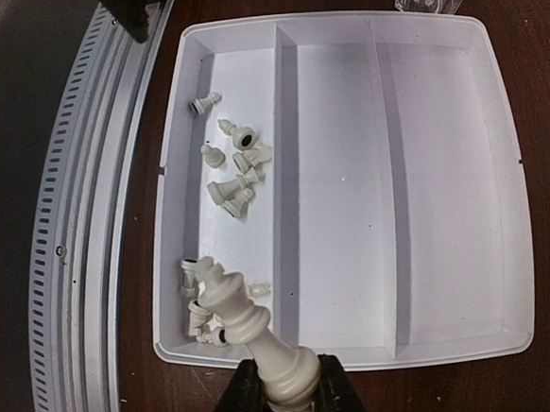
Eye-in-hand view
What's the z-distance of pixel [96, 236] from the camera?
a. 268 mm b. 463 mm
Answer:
a
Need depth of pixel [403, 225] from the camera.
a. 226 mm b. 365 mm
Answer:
a
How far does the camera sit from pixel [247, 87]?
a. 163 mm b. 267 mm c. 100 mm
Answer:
b
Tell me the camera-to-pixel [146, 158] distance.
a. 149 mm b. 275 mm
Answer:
b
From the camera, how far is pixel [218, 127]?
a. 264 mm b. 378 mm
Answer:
a
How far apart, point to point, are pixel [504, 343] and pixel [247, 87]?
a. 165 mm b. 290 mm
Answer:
b
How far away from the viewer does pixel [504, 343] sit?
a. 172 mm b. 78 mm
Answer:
a
